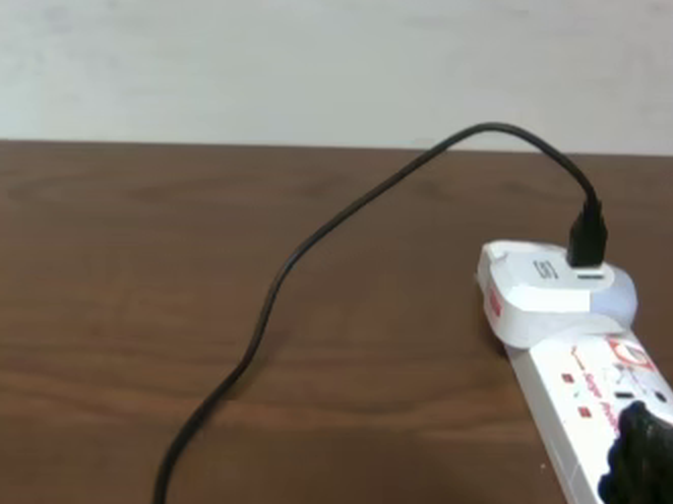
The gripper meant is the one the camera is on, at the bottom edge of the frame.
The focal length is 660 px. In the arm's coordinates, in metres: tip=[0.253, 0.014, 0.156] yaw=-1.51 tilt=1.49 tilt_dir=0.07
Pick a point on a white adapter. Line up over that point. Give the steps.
White adapter: pixel (560, 307)
Where the gripper would land: below the image
Gap right in the image ~ 0.144 m
Gap up in the image ~ 0.204 m
Image right, in the arm's axes = (cos(yaw), sin(yaw)) = (cos(-1.51), sin(-1.51)) = (0.061, -0.998)
Image up, in the arm's axes = (-sin(yaw), cos(yaw)) = (0.998, 0.061)
Move = gap right * image right + gap up * image up = 0.144 * (0.061, -0.998) + 0.204 * (0.998, 0.061) = (0.212, -0.131) m
New position = tip + move = (0.253, 0.014) + (0.212, -0.131) = (0.465, -0.117) m
Distance to move = sqrt(0.212**2 + (-0.131)**2) = 0.249 m
Already lined up (within 0.02 m)? 0.249 >= 0.02, so no
